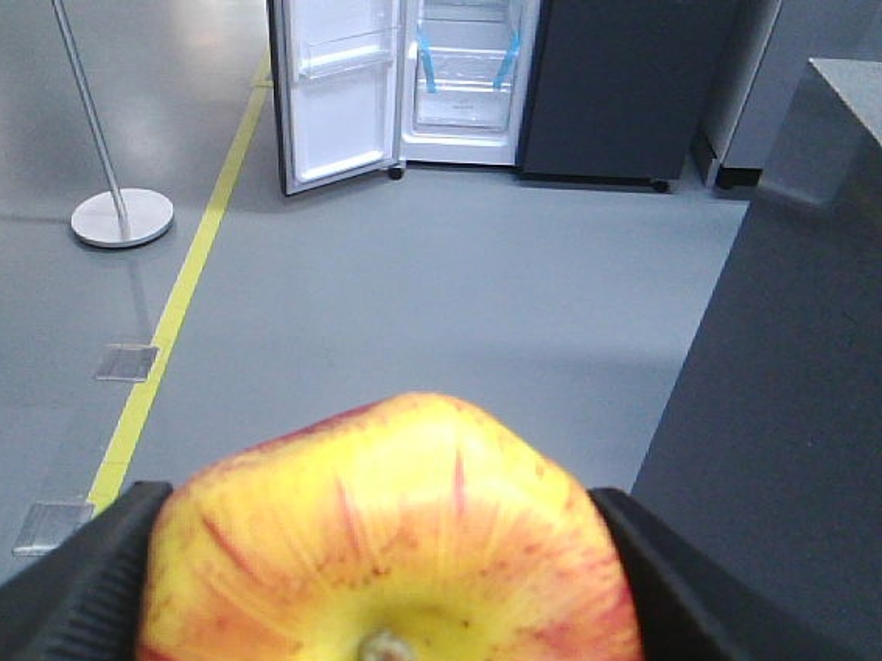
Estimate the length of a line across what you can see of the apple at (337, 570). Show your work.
True size ~ 5.9 cm
Edges: (148, 570), (623, 570)
Size in the image = 623 - 148 = 475 px
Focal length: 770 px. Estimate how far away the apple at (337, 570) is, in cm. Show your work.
Distance from the camera = focal length * true size / size in the image = 770 * 5.9 / 475 = 9.6 cm
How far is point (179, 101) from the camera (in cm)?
274.6
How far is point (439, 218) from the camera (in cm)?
221.6
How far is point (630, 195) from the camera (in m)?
2.330
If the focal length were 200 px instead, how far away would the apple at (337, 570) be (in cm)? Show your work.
Distance from the camera = focal length * true size / size in the image = 200 * 5.9 / 475 = 2.5 cm
